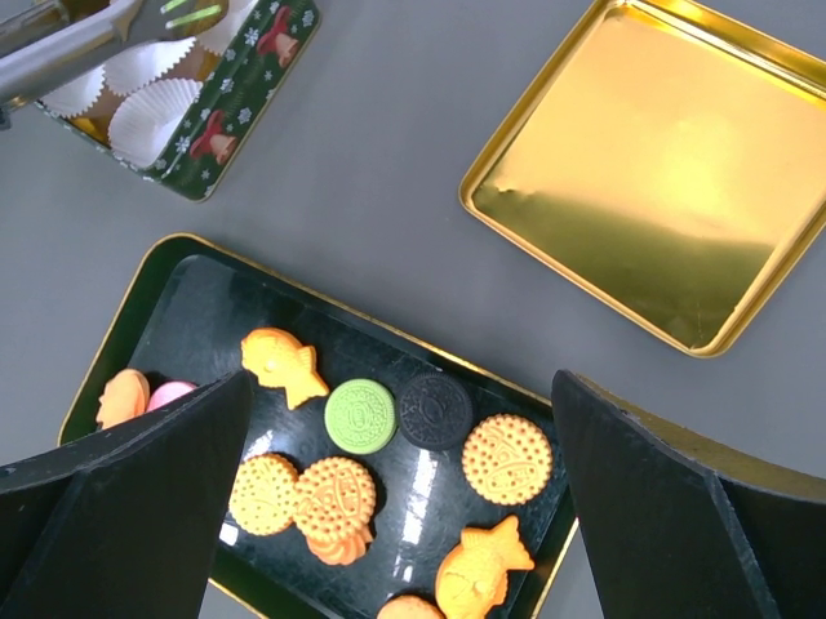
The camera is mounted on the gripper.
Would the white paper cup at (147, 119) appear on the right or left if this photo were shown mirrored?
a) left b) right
b)
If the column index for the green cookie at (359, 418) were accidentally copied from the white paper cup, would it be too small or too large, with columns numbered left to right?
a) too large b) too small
b)
